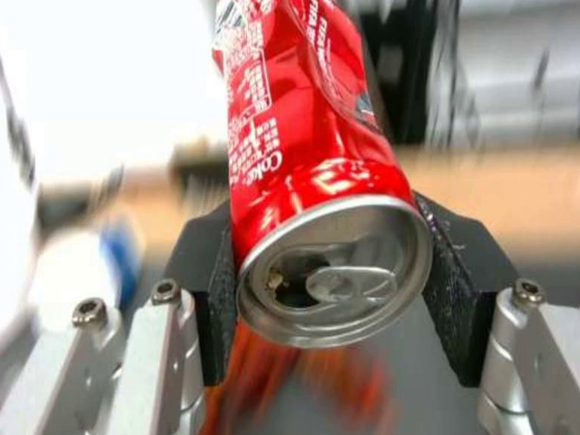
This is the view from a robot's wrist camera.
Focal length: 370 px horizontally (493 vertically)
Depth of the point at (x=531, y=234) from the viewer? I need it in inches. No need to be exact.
15 inches.
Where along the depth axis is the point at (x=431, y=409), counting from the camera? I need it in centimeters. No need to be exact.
27 centimeters.
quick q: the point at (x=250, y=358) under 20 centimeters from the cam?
No.
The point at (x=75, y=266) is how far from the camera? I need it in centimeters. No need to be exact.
39 centimeters.
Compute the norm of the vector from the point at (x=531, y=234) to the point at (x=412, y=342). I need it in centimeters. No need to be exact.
17 centimeters.
